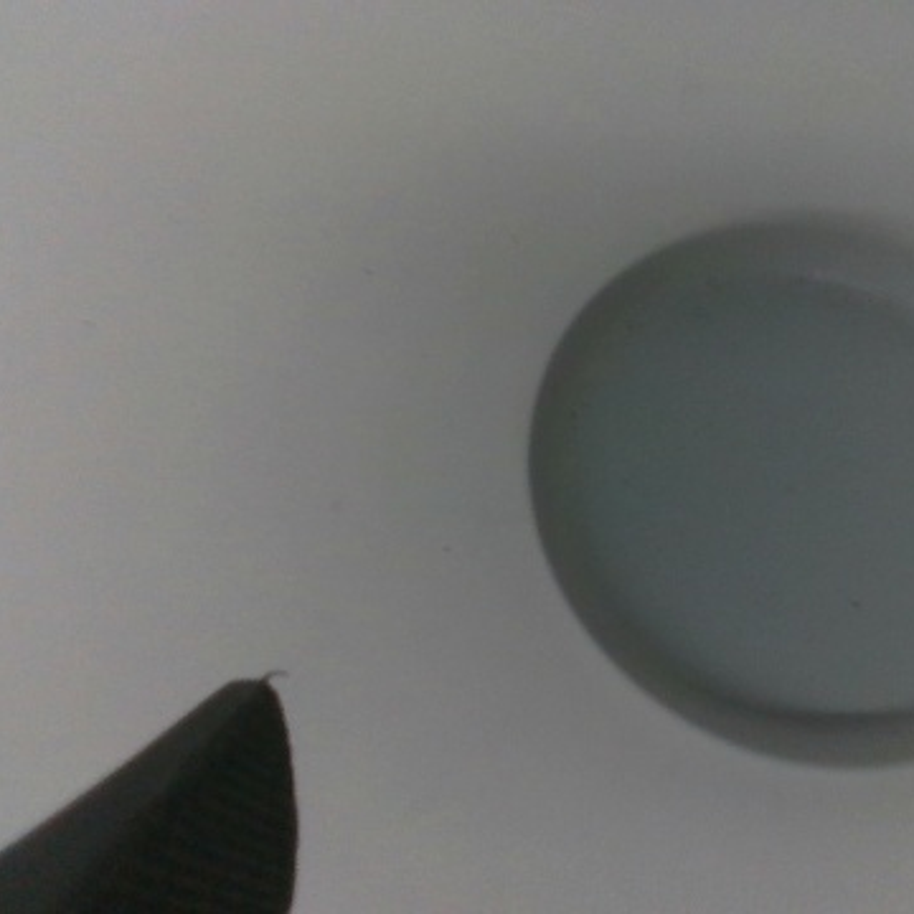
Relative to my fingertips, how far to the side is the grey bowl at (811, 483)? Answer in cm. Just the number. Use signs: + is right.
+6.4
How far forward until the jaws are level with the grey bowl at (811, 483)? Answer in cm. Just the number.
24.7
